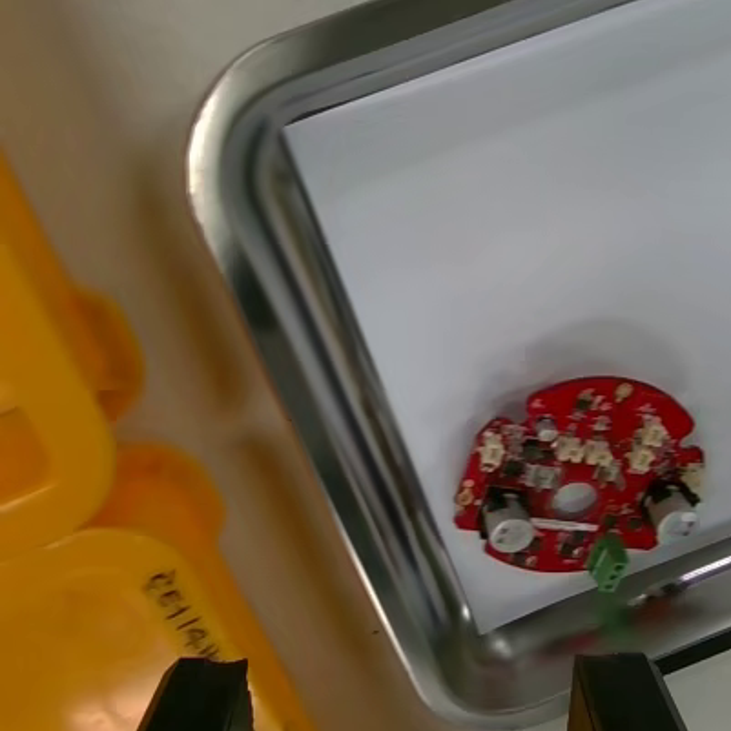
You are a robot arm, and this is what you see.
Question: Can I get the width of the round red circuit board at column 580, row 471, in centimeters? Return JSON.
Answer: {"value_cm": 9.7}

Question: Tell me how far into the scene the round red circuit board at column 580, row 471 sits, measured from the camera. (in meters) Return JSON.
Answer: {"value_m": 0.261}

